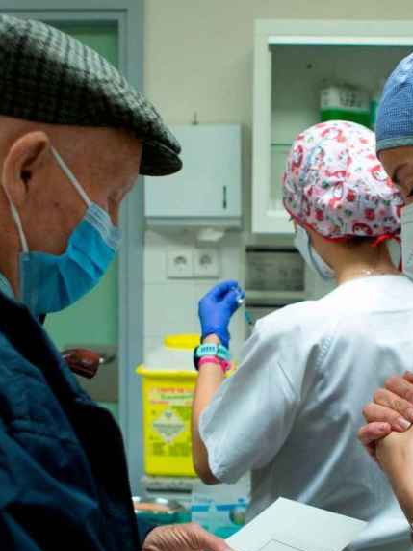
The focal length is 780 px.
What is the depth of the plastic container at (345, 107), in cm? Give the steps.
Edges: (318, 104), (372, 104)
Actual size ≈ 16.3 cm
Apparent size = 372 - 318 = 54 px
Depth = focal length × actual size / apparent size = 780 × 16.3 / 54 = 235.4 cm
